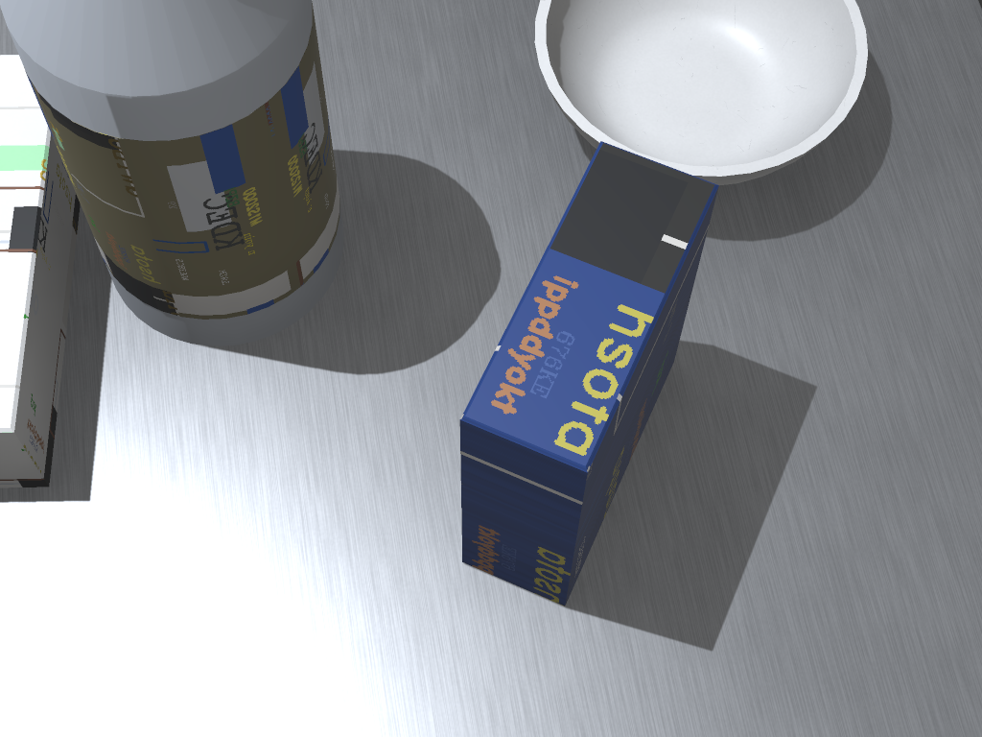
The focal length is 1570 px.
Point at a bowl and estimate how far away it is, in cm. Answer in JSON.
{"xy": [704, 78], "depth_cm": 44.7}
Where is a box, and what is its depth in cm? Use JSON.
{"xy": [579, 370], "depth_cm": 31.4}
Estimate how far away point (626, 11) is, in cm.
45.1
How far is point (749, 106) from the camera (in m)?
0.443
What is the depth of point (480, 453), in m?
0.321
